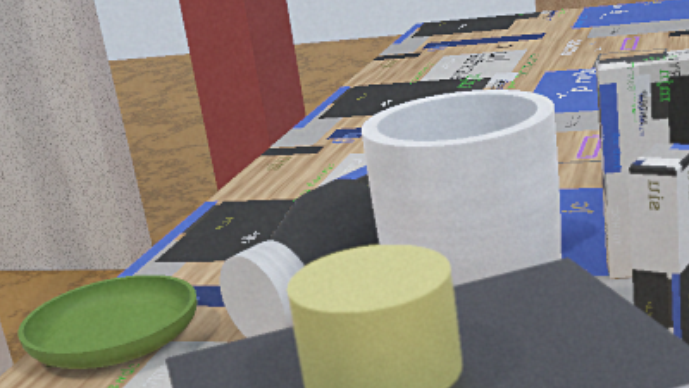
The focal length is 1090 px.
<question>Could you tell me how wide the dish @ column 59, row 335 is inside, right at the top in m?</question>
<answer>roughly 0.058 m</answer>
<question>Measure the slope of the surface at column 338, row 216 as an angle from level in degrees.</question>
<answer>roughly 37 deg</answer>
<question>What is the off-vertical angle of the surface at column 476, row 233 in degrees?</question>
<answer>roughly 2 deg</answer>
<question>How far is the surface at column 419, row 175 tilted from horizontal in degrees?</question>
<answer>roughly 90 deg</answer>
